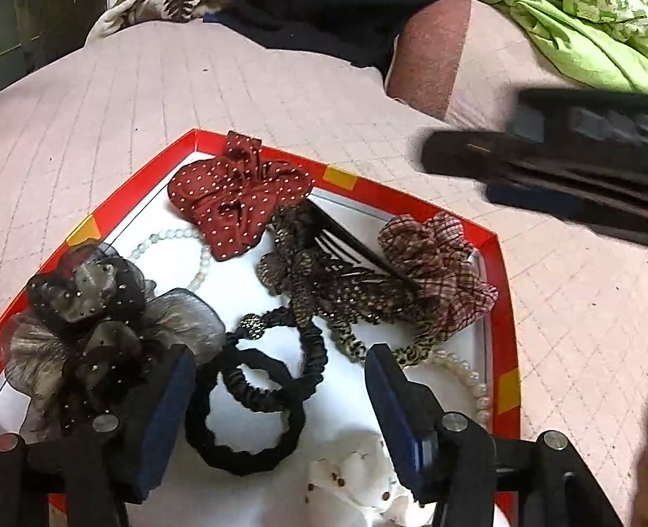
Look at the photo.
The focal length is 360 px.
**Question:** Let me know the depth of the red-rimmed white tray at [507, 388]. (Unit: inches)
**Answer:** 7.0 in.

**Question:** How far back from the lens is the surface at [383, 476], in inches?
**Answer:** 4.8 in.

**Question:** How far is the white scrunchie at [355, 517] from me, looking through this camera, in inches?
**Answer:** 4.1 in.

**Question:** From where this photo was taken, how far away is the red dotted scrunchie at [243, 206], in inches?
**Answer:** 8.0 in.

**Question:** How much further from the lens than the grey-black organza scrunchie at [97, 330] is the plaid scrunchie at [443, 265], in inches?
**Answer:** 3.9 in.

